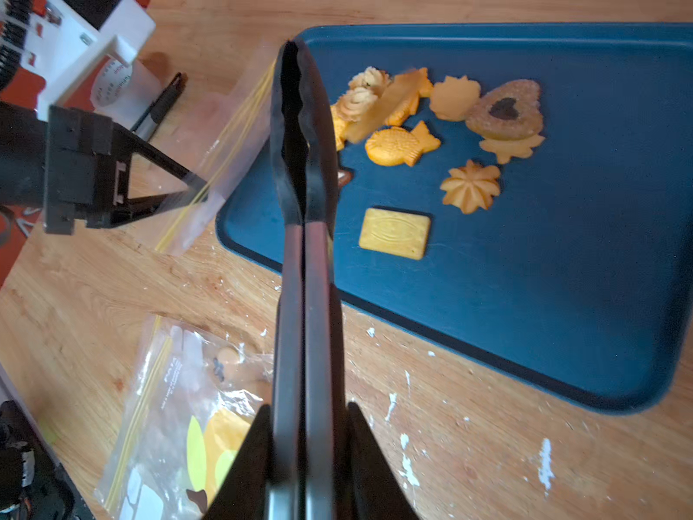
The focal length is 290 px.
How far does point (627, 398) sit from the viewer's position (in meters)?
0.21

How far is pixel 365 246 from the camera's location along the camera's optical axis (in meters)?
0.28

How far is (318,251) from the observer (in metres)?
0.09

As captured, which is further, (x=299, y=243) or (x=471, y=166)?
(x=471, y=166)

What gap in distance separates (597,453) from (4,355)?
714 millimetres

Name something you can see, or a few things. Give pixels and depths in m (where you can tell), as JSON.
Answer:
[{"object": "blue tray", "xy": [534, 293], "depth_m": 0.238}, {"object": "clear resealable bag", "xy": [227, 134]}, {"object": "blurred cookie", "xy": [390, 103], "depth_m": 0.282}]

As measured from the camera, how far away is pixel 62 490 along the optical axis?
0.31 m

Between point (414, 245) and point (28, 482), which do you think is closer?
point (414, 245)

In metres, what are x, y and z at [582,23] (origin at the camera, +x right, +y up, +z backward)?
(0.193, 0.183, -0.264)

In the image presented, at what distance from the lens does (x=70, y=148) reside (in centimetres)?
15.0

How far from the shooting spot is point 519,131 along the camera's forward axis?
0.782ft

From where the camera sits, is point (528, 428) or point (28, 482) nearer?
point (528, 428)

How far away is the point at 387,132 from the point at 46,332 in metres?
0.53

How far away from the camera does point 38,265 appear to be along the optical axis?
413 mm

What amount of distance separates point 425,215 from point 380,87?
13.3cm

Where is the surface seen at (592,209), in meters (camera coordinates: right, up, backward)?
(0.180, 0.036, -0.241)

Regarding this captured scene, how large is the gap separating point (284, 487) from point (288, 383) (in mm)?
21

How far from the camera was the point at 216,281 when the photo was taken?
0.32 metres
